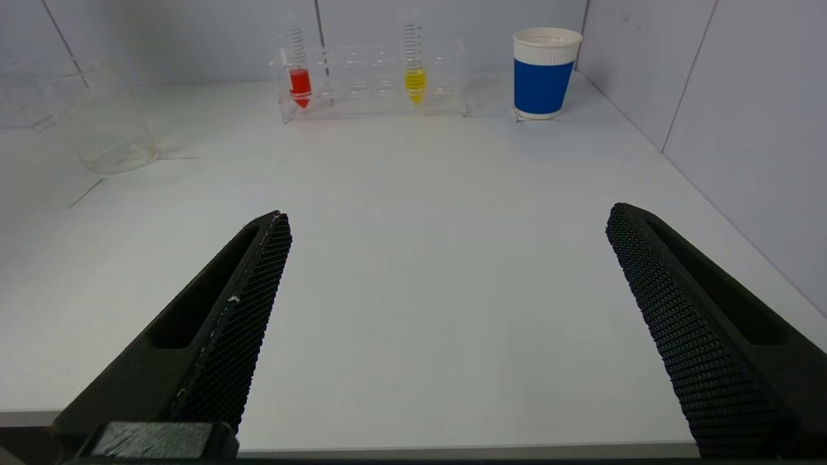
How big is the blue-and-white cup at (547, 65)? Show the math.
Real size ≈ 11.1 cm
Edges: (547, 28), (547, 118)
Size in pixels = 118 − 28 = 90 px
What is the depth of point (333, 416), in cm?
22.7
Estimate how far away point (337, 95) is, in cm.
57.9
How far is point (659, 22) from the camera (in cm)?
43.9
